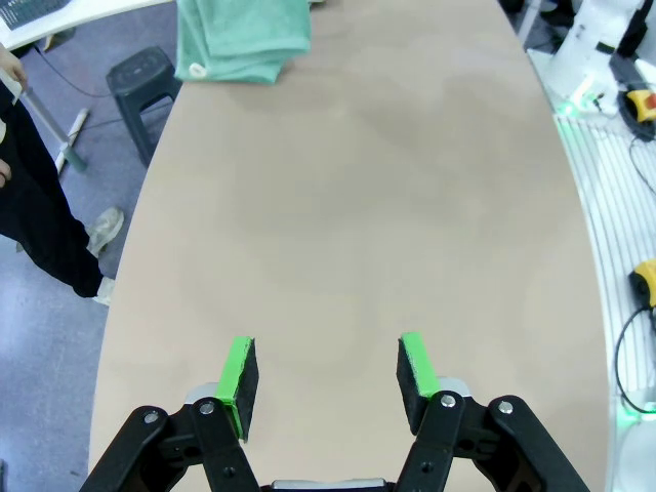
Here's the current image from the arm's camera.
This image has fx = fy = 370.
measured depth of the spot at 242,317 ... 0.376 meters
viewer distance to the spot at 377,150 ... 0.459 meters
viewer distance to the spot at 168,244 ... 0.410 meters
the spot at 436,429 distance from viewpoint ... 0.086 meters
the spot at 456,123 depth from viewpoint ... 0.479 meters
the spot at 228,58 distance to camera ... 0.478 meters
